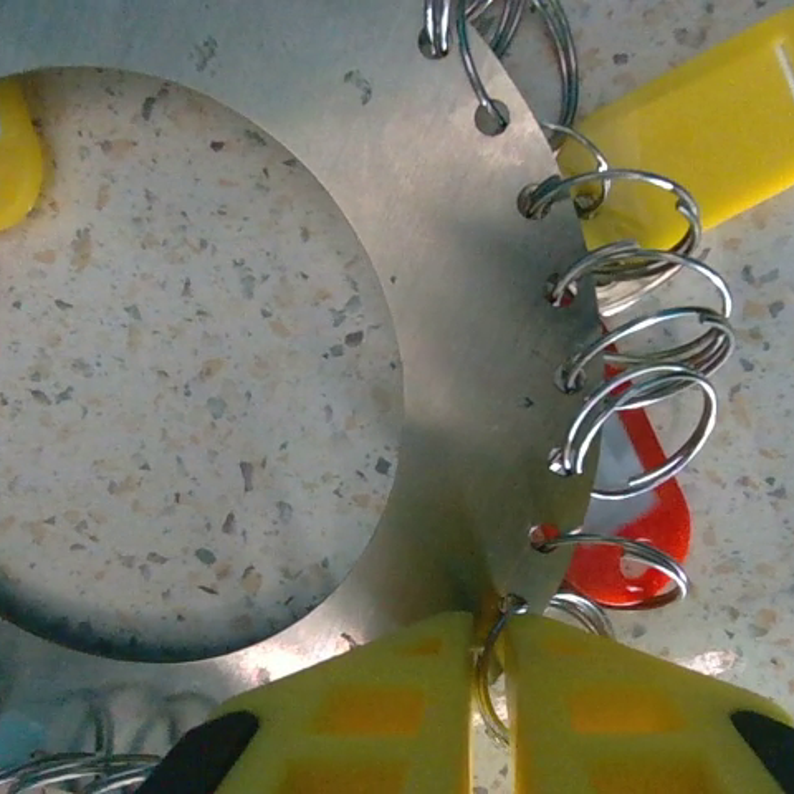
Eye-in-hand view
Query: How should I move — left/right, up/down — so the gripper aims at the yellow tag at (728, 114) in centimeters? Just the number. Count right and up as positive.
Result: 3.3, 6.9
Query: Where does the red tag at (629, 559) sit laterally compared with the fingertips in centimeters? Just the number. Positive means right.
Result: 2.1
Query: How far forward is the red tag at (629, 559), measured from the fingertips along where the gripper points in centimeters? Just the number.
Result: 1.1
